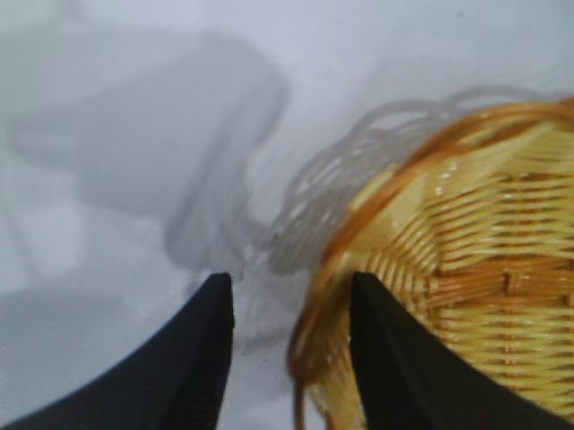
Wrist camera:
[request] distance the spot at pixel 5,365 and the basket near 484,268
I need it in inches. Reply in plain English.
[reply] approx 6.5 in
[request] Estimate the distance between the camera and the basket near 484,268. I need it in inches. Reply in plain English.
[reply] 5.8 in.
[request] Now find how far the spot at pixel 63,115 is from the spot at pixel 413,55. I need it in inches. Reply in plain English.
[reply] Around 4.3 in, point to point.
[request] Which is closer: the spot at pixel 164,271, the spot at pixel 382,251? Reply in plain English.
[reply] the spot at pixel 382,251
